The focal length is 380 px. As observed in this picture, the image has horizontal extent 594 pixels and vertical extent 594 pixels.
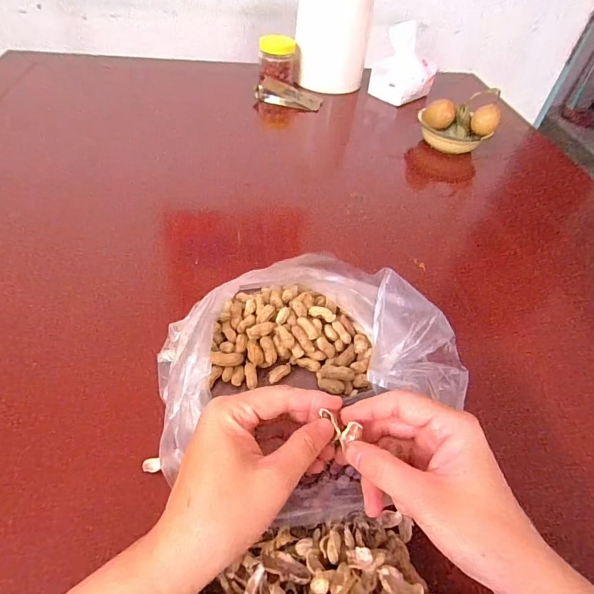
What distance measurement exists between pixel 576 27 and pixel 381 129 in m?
1.024

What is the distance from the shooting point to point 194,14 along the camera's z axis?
1.206 meters

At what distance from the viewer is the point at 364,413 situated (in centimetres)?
25.8

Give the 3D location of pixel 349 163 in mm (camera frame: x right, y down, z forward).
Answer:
(134, -337, 952)

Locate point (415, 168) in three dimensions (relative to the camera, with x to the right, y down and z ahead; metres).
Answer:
(0.234, -0.251, 0.739)

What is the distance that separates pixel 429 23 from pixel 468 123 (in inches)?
37.31

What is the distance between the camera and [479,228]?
0.939 m

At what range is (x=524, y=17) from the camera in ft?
4.095

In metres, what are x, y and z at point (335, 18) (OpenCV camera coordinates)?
(0.078, -0.562, 0.759)

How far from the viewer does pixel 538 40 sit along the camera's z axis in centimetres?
130.4

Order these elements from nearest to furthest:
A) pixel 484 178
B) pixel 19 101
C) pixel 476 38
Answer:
pixel 19 101 < pixel 484 178 < pixel 476 38

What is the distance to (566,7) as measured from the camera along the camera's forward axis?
1.239m

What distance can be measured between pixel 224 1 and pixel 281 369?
1.312m

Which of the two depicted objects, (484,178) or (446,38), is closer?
(484,178)

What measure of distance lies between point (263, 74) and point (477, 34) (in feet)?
3.179

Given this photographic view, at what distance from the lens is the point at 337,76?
0.826 meters

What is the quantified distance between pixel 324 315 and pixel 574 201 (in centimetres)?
66.5

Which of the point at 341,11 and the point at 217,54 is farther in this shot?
the point at 217,54

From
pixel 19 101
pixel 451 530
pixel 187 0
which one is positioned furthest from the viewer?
pixel 187 0

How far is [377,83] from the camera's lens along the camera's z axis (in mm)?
817

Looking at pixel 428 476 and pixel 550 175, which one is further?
pixel 550 175

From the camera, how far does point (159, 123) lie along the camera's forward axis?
34.48 inches

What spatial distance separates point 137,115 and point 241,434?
2.846 ft
